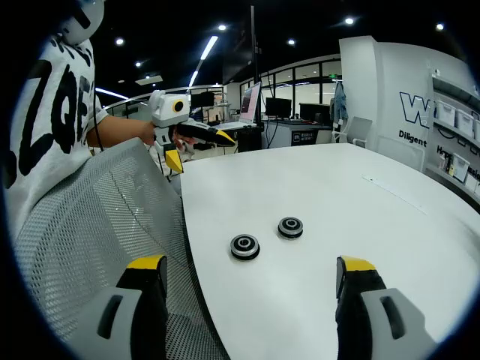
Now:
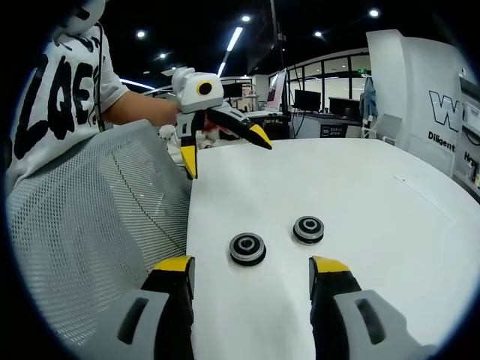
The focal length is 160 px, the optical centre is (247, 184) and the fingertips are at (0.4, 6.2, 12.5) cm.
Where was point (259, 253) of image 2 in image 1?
[254, 249]
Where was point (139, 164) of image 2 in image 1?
[134, 180]
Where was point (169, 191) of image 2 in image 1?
[161, 204]
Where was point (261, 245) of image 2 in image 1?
[255, 243]
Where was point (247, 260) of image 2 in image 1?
[246, 255]
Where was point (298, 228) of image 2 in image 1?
[281, 227]
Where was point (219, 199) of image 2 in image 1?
[209, 206]
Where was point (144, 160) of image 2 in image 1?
[139, 176]
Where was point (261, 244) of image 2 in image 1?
[255, 242]
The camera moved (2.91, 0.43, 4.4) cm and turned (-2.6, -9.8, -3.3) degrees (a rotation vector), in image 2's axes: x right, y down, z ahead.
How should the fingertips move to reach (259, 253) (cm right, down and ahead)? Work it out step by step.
In image 1: (254, 249)
Lens distortion: small
Without the rotation = (254, 249) rotated by (2.6, 9.8, 3.3) degrees = (278, 243)
Parallax in x = 278 - 259 = 19 px
Pixels from centre = 278 - 247 = 31 px
Depth = (focal length * move right - pixels from centre * move ahead) / parallax = (160 * 2.91 - 31 * 4.4) / 19 = (465.6 - 136.4) / 19 = 329.2 / 19 = 17.3 cm
Right of the camera ≈ 1.4 cm
Down from the camera ≈ 8.0 cm
From the fingertips = (right, down, depth) - fingertips = (1.4, 8.0, 17.3) - (0.4, 6.2, 12.5) = (1.0, 1.8, 4.8) cm
Between the fingers? no
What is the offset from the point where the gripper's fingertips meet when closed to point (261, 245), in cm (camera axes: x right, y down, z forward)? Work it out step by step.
In image 1: (255, 243)
Lens distortion: small
Without the rotation = (255, 243) rotated by (2.6, 9.8, 3.3) degrees = (279, 237)
Parallax in x = 279 - 261 = 18 px
Pixels from centre = 279 - 247 = 32 px
Depth = (focal length * move right - pixels from centre * move ahead) / parallax = (160 * 2.91 - 32 * 4.4) / 18 = (465.6 - 140.8) / 18 = 324.8 / 18 = 18.0 cm
Right of the camera ≈ 1.7 cm
Down from the camera ≈ 7.3 cm
From the fingertips = (right, down, depth) - fingertips = (1.7, 7.3, 18.0) - (0.4, 6.2, 12.5) = (1.3, 1.1, 5.5) cm
Between the fingers? no
